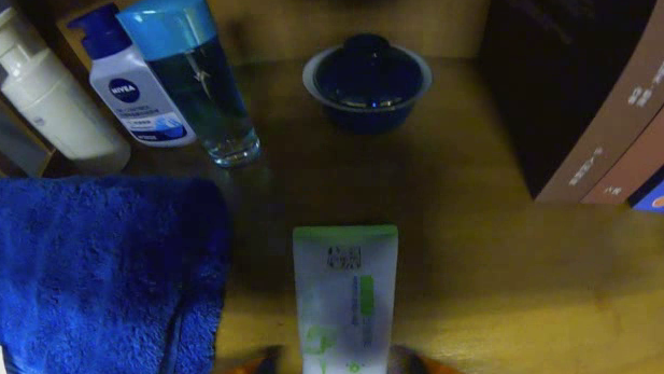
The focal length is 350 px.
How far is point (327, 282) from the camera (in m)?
0.169
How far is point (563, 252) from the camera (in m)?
0.179
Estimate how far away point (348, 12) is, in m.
0.217
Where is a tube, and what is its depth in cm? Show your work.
Pixel: (343, 331)
Edges: (300, 354), (389, 354)
Apparent span = 389 - 300 = 89 px
True span: about 4.1 cm
Depth = focal length * true span / apparent span = 350 * 4.1 / 89 = 16.1 cm
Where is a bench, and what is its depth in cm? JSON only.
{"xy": [509, 278], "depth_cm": 17.6}
